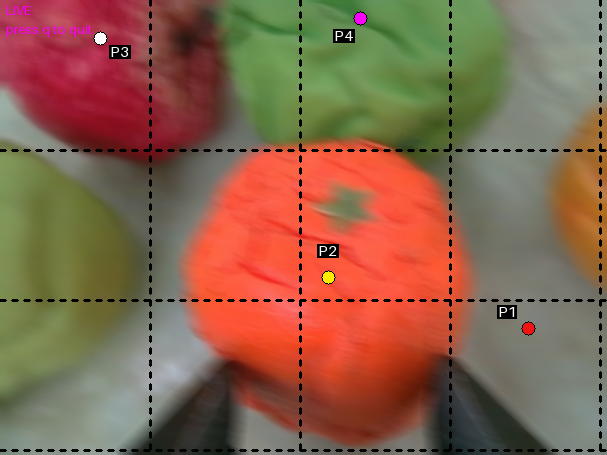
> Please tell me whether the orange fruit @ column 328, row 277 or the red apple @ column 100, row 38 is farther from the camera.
the red apple
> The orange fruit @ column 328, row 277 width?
5.5 cm
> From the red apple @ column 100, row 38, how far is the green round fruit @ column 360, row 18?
6.4 cm
